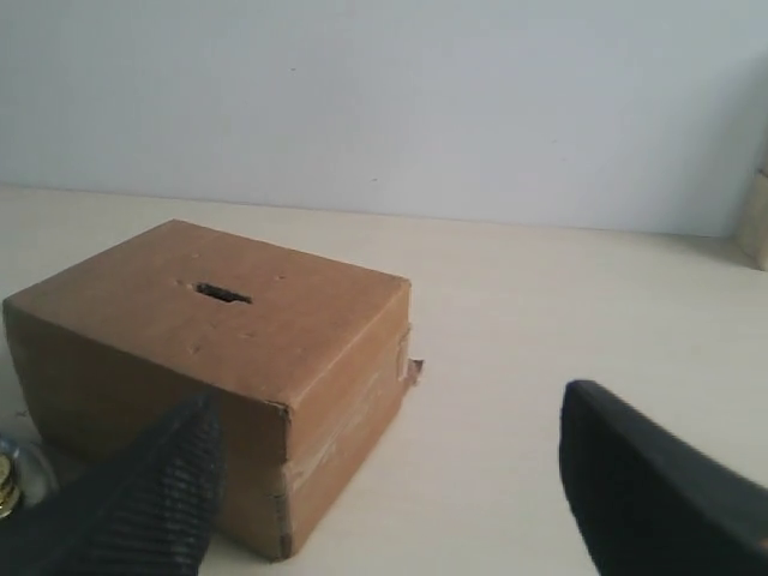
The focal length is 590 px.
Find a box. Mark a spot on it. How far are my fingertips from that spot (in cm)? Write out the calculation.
Where the fingertips would meet: pixel (389, 430), depth ~ 12.0 cm
Box: pixel (216, 360), depth ~ 28.9 cm
Forward = object depth - fingertip depth = 28.9 - 12.0 = 16.9 cm
Right of the fingertips ~ -8.2 cm
Down from the fingertips ~ 1.3 cm
Total distance = sqrt(forward**2 + right**2 + down**2) = sqrt(16.9**2 + (-8.2)**2 + 1.3**2) = 18.8 cm
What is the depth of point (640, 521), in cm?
8.8
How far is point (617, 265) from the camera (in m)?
0.604
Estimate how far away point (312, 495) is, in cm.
31.2
